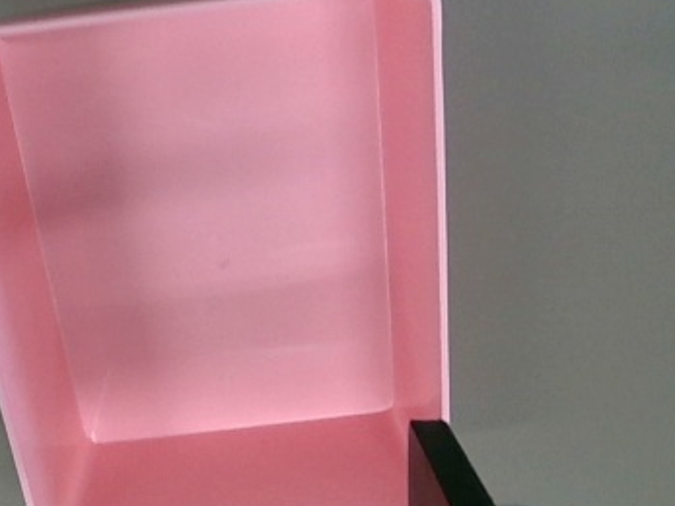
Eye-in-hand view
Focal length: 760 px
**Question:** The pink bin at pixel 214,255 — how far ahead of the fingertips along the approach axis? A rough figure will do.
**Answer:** 31 centimetres or so.

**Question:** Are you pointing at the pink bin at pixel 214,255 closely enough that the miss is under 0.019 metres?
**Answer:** No.

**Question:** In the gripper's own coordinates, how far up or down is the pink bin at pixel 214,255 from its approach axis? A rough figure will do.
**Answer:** Move 4 centimetres down.

